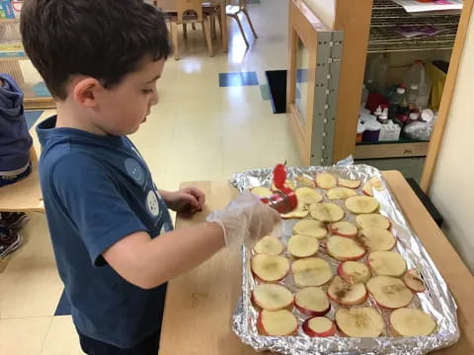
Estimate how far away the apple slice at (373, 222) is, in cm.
87.6
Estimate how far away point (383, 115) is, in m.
1.78
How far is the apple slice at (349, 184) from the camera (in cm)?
100.5
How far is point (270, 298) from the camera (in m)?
0.72
